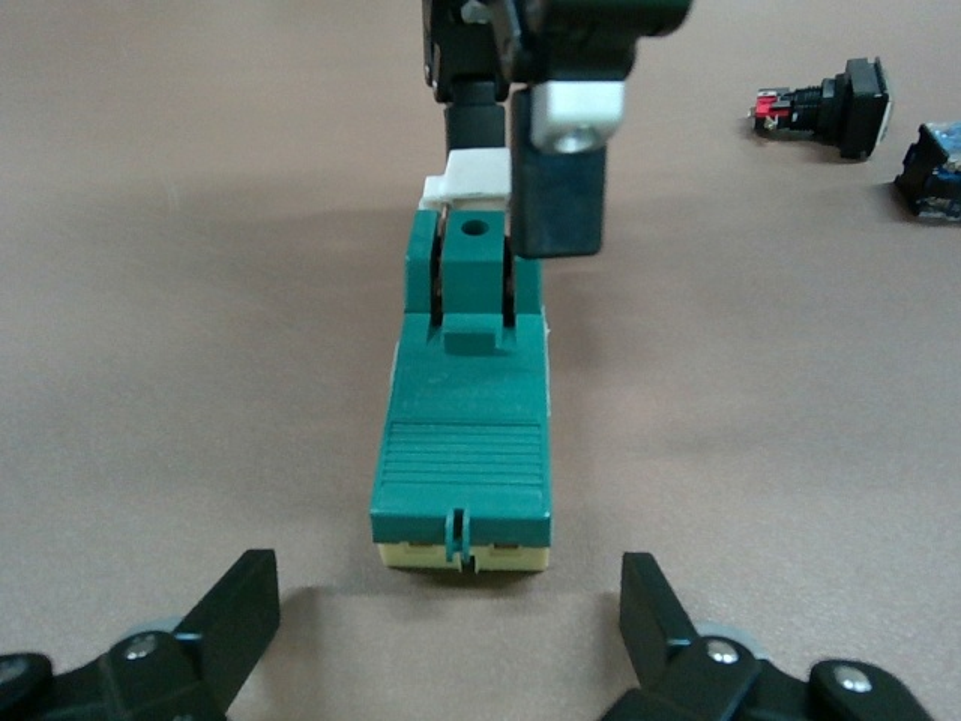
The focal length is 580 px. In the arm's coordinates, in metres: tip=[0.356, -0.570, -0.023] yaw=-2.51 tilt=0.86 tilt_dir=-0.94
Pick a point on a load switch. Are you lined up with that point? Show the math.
Load switch: at (463, 407)
Spot straight below the gripper: (448, 587)
Error right in the image ≈ 0.006 m
Error up in the image ≈ 0.030 m
Image right, in the arm's axes = (cos(yaw), sin(yaw)) = (cos(-2.51), sin(-2.51)) = (-0.807, -0.590)
Image up, in the arm's axes = (-sin(yaw), cos(yaw)) = (0.590, -0.807)
Move = error right × image right + error up × image up = 0.006 × (-0.807, -0.590) + 0.030 × (0.590, -0.807) = (0.013, -0.028) m
New position = tip + move = (0.356, -0.570) + (0.013, -0.028) = (0.369, -0.598) m
Distance to move = √(0.013² + (-0.028)²) = 0.031 m
Lined up (within 0.02 m)? 0.031 ≥ 0.02, so no
